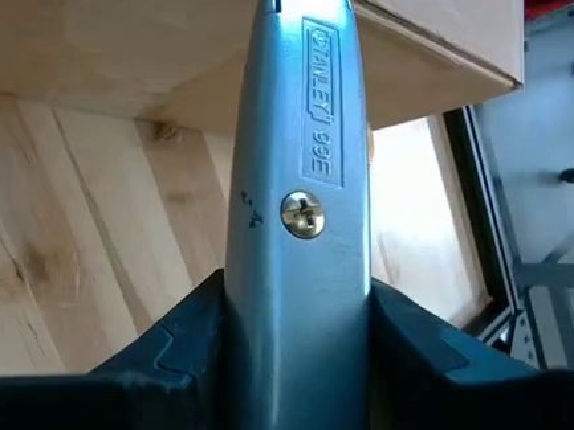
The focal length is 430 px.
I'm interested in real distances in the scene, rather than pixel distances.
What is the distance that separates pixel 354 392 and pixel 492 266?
446 millimetres

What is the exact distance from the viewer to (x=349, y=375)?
0.080 m

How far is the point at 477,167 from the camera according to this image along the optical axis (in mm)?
462

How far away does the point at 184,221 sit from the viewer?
0.883 ft

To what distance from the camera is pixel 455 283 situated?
1.437 ft

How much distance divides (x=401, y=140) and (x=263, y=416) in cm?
36.0

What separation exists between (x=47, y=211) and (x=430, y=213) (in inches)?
13.01

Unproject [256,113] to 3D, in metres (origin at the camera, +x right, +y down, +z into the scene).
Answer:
(-0.006, -0.021, 0.087)

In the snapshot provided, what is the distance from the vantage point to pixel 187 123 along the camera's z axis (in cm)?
26.2

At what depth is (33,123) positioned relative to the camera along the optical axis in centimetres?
21.9

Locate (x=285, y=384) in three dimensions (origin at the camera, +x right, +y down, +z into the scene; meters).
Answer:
(0.000, 0.030, 0.076)

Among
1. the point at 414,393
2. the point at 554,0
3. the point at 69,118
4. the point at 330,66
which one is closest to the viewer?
the point at 414,393

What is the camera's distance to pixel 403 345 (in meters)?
0.072

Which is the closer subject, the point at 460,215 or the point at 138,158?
the point at 138,158

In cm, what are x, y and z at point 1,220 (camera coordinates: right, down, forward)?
(-14.7, 0.3, 20.9)

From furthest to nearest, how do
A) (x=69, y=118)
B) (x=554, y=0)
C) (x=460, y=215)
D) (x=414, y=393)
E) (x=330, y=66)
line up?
(x=554, y=0) > (x=460, y=215) > (x=69, y=118) > (x=330, y=66) > (x=414, y=393)

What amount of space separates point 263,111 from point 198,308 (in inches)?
1.61

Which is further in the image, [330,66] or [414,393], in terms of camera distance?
[330,66]

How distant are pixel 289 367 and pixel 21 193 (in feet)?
0.656

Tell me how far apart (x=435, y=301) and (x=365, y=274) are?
360 mm

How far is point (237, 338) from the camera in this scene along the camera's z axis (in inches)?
3.13

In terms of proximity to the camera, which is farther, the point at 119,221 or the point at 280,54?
the point at 119,221

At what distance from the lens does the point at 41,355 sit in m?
0.217
